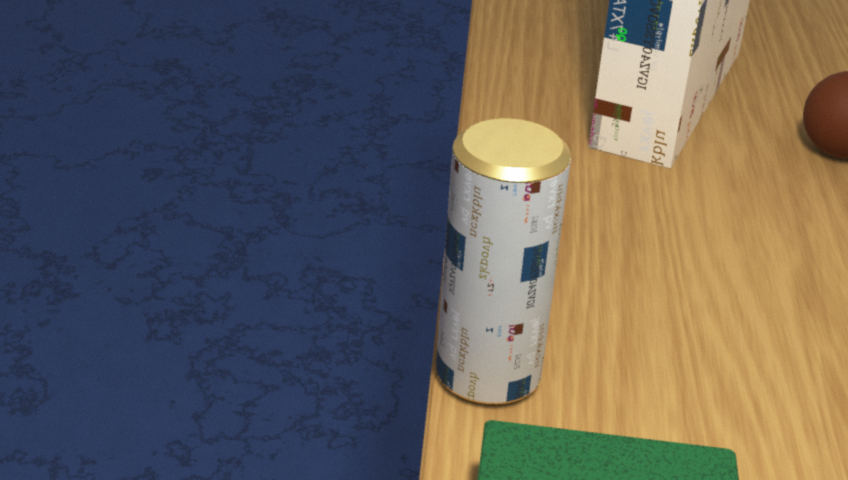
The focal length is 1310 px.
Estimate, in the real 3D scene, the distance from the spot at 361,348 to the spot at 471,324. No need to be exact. 1.1 meters
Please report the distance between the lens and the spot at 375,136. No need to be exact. 2.2 meters
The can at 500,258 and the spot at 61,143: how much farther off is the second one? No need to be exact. 1.5 meters
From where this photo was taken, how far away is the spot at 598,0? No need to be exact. 1.1 meters
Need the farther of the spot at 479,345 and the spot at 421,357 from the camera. the spot at 421,357
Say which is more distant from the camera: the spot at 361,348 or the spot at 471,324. the spot at 361,348
